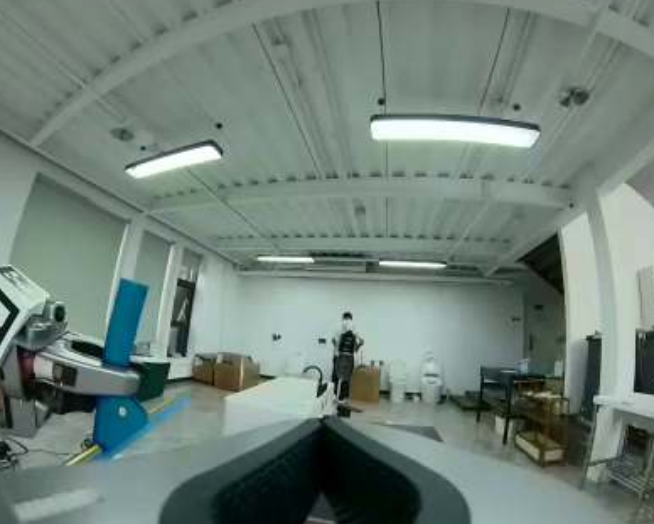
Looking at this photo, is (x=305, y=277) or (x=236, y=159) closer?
(x=236, y=159)

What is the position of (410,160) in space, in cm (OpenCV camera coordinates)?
(84.7, -104.9, 251.3)

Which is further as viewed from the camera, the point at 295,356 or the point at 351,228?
the point at 295,356

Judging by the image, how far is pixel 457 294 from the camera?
5202mm

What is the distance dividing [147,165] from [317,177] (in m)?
1.83

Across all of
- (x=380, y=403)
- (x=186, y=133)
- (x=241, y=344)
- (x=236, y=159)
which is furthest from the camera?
(x=241, y=344)

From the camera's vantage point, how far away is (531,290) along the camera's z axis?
4.80 meters

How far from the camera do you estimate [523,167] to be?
224.0cm

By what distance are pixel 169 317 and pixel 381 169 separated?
429.8cm

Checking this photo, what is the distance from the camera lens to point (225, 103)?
1962 mm

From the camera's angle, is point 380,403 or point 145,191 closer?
point 145,191

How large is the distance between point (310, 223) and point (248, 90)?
2501mm

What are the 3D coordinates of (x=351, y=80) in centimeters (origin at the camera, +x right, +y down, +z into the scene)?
(17.8, -134.5, 171.0)

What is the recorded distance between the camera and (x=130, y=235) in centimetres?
353.7

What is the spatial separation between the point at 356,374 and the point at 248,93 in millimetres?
4652

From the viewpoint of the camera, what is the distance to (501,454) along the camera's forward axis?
2.01 meters

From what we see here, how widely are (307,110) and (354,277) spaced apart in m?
3.87

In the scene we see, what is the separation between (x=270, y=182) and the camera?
3.15 metres

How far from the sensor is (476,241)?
4085mm

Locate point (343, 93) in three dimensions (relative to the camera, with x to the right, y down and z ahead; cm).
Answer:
(12.4, -131.5, 184.1)

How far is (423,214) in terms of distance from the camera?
353.4 cm

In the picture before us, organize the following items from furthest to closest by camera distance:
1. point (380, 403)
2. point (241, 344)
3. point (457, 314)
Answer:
point (241, 344), point (457, 314), point (380, 403)

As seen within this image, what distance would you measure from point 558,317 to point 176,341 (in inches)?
329.28
